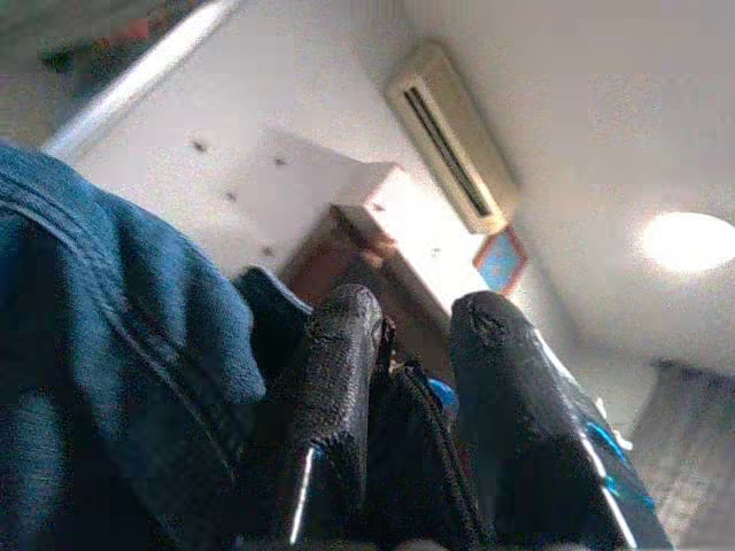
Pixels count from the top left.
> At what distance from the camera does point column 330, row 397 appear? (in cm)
6.3
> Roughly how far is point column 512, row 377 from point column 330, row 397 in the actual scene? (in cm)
2.7
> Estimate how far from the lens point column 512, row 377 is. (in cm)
6.9
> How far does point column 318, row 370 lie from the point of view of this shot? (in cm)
6.7
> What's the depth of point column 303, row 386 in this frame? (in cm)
6.5
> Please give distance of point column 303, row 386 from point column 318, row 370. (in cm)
0.3
